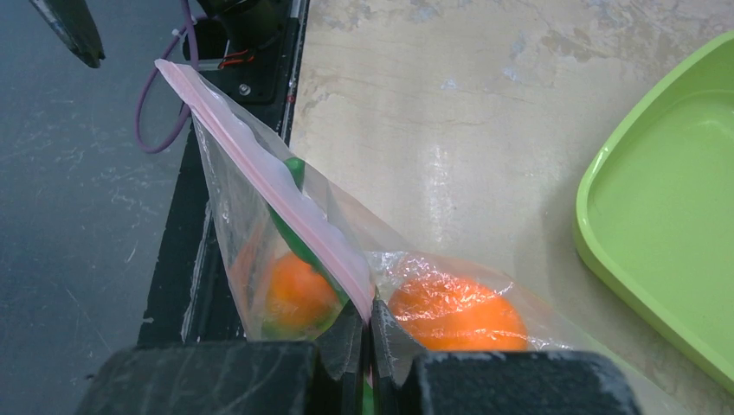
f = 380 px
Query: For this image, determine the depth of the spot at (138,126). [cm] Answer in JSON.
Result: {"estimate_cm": 45}
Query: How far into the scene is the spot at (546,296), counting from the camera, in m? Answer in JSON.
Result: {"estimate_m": 0.35}
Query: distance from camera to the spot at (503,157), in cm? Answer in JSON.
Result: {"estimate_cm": 40}
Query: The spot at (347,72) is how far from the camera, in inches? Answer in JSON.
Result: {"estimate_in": 18}
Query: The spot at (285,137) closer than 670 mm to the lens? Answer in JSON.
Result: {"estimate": true}
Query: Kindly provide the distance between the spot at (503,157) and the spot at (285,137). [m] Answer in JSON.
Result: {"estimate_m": 0.24}
